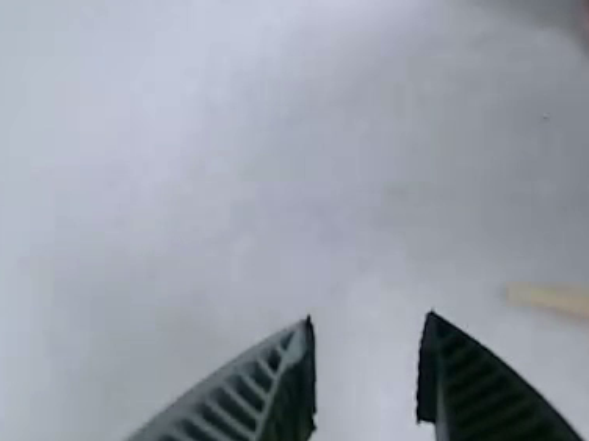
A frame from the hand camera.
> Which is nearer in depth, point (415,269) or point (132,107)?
Point (415,269) is nearer.
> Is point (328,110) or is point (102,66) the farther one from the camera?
Point (102,66) is the farther one.
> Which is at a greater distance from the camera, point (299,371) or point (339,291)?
I'd go with point (339,291).
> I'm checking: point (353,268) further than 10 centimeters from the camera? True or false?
True.
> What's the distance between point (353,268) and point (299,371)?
It comes to 8.1 centimeters.
